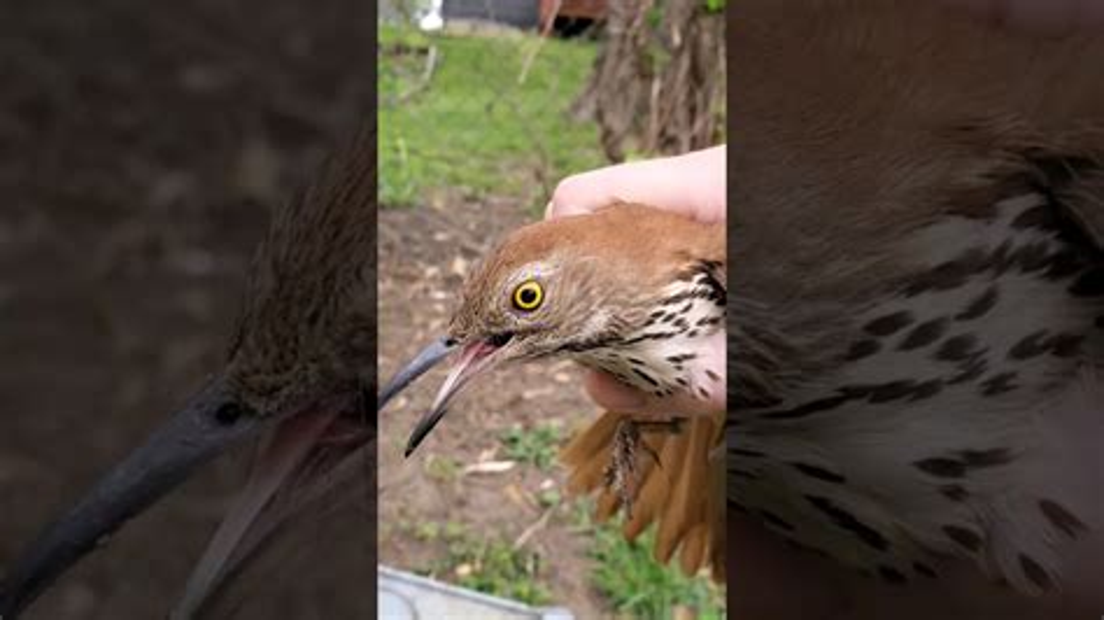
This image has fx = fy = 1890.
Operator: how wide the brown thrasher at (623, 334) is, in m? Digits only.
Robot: 0.085
